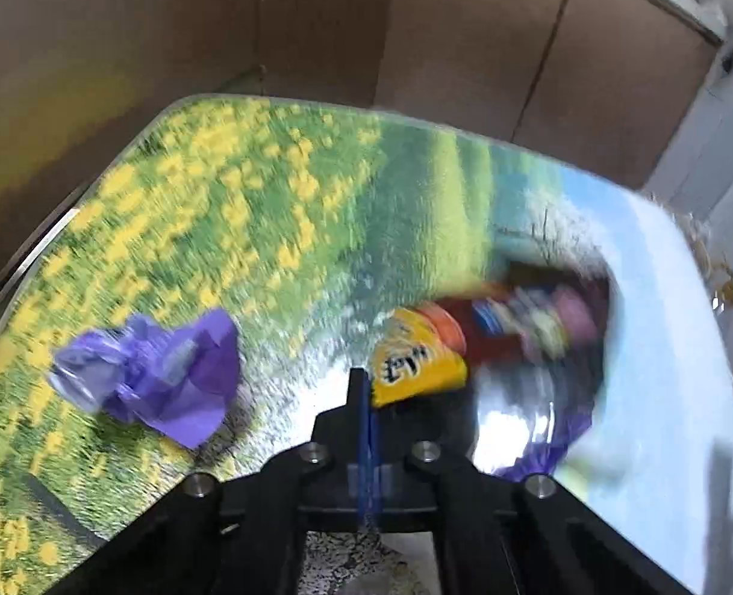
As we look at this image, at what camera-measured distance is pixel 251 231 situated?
230mm

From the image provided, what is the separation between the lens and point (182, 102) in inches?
12.66

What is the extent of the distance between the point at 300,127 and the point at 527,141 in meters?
0.91

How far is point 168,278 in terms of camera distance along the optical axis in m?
0.20

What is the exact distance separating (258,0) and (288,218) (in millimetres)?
384

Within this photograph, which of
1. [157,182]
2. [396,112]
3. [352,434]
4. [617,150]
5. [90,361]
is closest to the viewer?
[352,434]

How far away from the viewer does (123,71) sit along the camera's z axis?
0.25 m

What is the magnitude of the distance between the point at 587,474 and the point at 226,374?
0.627 feet

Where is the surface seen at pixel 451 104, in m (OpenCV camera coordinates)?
(0.252, -0.571, 0.970)

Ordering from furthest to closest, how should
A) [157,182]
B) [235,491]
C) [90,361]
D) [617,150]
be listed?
[617,150], [157,182], [90,361], [235,491]

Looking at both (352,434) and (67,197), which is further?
(67,197)

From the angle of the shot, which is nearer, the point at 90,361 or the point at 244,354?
the point at 90,361

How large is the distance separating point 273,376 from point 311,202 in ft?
0.42

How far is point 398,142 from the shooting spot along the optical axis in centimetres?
30.4

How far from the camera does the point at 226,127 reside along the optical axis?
0.971 ft

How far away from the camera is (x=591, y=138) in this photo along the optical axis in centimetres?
85.6

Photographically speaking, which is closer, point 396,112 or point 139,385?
point 139,385

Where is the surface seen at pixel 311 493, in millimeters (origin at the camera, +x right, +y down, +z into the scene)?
(-12, 43, 72)

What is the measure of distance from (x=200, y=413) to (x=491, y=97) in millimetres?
1070

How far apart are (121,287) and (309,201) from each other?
14.0 centimetres

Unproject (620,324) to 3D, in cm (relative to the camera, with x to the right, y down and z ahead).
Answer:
(18.4, 2.2, 22.3)

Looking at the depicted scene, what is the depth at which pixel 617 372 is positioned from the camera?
0.20 meters

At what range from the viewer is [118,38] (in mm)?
221
